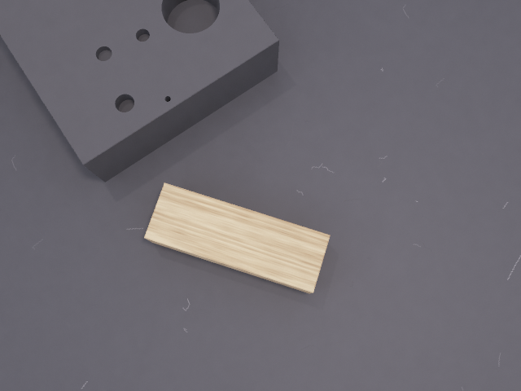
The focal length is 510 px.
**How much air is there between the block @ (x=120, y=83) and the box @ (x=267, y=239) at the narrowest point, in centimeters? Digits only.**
4

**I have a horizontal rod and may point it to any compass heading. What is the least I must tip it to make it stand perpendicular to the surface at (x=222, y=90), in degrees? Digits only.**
0

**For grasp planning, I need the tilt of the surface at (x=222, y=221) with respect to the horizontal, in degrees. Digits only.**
0

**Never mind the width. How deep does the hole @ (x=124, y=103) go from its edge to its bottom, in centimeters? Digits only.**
1

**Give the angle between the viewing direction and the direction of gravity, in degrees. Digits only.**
12

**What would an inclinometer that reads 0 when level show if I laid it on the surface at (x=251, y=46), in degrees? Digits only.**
0

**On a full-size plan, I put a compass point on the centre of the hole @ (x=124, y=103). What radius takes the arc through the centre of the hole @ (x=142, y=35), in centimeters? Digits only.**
6

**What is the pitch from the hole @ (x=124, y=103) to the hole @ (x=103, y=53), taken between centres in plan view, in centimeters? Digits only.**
5

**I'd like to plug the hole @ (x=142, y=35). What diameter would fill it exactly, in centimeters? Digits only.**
1

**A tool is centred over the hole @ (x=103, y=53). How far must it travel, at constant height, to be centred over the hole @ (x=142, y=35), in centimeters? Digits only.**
3

